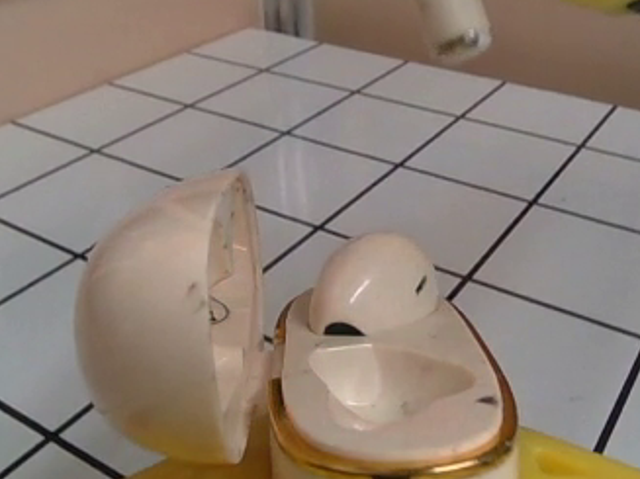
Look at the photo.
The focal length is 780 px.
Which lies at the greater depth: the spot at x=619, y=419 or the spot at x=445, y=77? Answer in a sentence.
The spot at x=445, y=77 sits farther back.
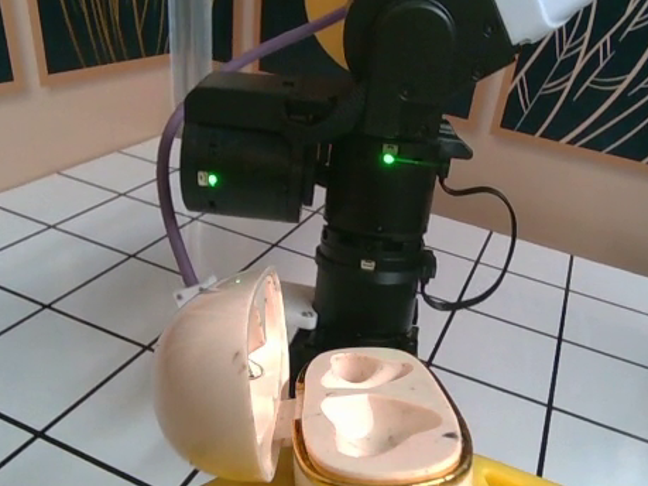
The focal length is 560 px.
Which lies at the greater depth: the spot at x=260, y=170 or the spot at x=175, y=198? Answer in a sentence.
The spot at x=175, y=198 sits farther back.
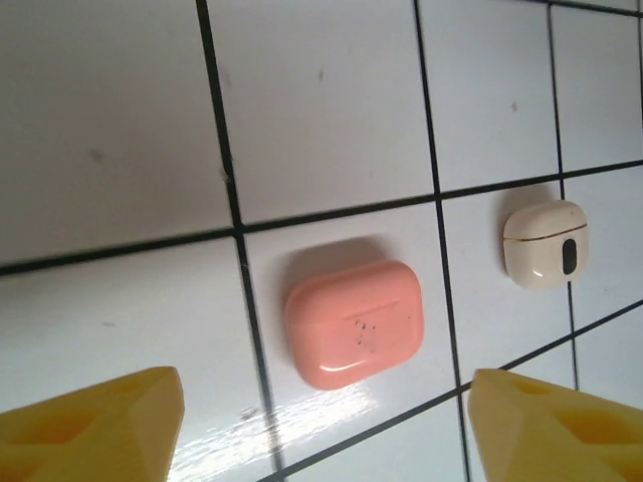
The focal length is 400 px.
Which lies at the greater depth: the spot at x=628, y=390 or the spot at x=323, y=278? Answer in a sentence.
The spot at x=628, y=390 sits farther back.
